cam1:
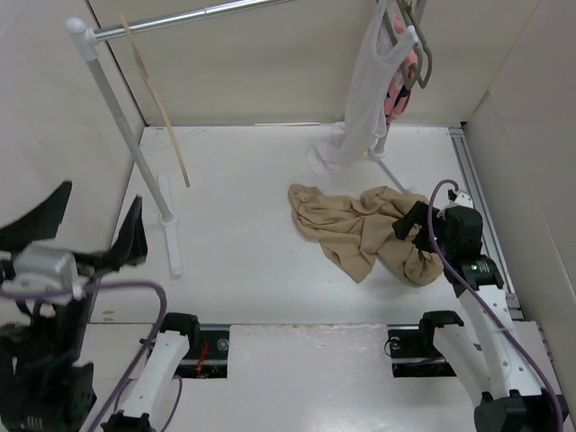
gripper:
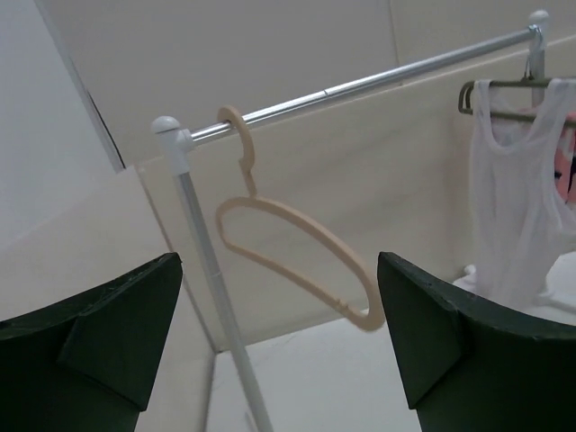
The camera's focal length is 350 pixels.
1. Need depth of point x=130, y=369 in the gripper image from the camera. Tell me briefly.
0.103 meters, roughly.
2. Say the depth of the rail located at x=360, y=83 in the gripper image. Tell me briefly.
0.455 meters.
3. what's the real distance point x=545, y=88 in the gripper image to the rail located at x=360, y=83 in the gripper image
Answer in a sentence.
They're about 0.369 meters apart.
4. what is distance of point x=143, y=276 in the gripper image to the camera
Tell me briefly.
Roughly 0.113 meters.
